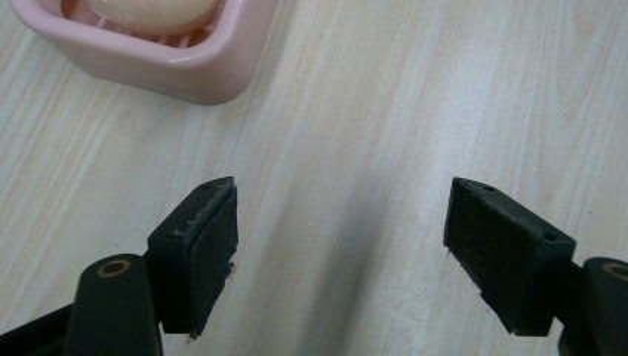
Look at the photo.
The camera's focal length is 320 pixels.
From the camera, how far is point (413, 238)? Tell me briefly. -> Close to 138 mm.
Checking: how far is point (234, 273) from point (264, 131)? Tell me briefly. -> roughly 62 mm
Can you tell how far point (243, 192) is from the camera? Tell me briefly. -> I'd say 139 mm.
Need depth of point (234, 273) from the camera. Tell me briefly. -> I'd estimate 134 mm.
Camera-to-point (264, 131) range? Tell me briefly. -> 143 mm, roughly.
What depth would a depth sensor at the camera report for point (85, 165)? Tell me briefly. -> Point (85, 165) sits about 139 mm away.
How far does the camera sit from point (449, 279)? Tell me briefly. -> 136 mm, roughly.
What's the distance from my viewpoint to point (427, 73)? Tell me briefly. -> Its depth is about 148 mm.
